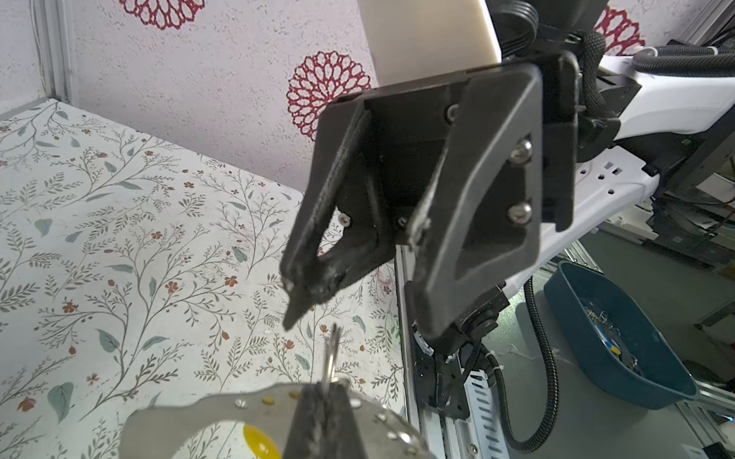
Between the surface at [368, 165] and the surface at [74, 223], what's closest to the camera? Reply in plain English.
Answer:
The surface at [368, 165] is closest.
Between the surface at [5, 365] and the surface at [86, 321], what's closest to the camera? Reply in plain English.
Answer:
The surface at [5, 365] is closest.
Between the surface at [631, 158] and the surface at [250, 4], what's closest to the camera? Reply in plain English.
Answer:
The surface at [631, 158] is closest.
Are the camera and the surface at [704, 35] separated by more than 30 centimetres?
Answer:
yes
How far is the surface at [368, 165] to the surface at [704, 35]? Reply in plain English.
Answer:
I get 72.5 centimetres.
